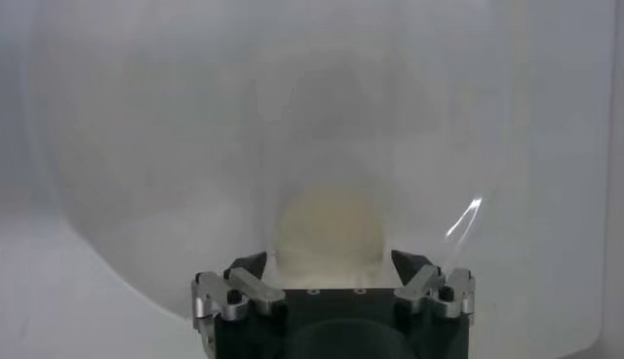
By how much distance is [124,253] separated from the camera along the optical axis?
0.641 feet

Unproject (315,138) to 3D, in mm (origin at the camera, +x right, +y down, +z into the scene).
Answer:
(1, -34, 230)

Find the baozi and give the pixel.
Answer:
(327,226)

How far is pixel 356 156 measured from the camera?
9.43 inches

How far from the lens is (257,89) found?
0.21 m

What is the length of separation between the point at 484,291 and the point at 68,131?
344 mm

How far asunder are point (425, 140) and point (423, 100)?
0.03 m

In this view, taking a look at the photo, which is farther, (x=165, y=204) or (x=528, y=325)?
(x=528, y=325)

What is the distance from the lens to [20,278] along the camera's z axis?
0.623 feet

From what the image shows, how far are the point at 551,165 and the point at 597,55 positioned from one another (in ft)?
0.37

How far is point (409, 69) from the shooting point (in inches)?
9.55

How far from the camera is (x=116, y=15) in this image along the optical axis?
0.597ft

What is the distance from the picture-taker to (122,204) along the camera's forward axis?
195mm

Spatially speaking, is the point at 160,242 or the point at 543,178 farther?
the point at 543,178

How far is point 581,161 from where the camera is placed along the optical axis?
0.31 m

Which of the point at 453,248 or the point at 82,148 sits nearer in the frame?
the point at 82,148

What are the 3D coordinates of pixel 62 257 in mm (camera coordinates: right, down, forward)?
(-154, 44, 195)

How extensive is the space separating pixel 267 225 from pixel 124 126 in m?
0.11
